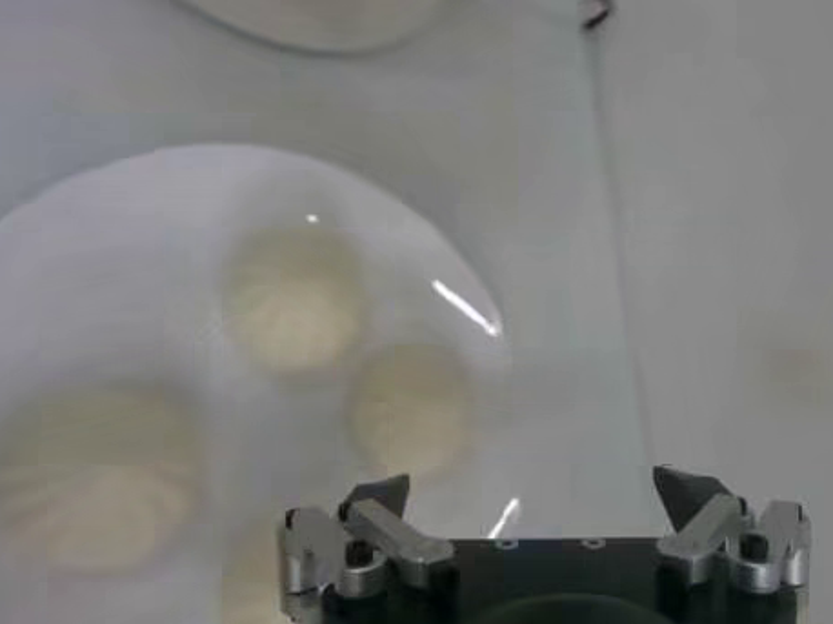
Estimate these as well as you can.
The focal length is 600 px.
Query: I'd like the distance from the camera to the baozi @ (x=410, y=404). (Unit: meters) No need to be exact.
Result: It's about 0.38 m away.
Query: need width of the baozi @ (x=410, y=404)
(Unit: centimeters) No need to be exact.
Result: It measures about 8 cm.
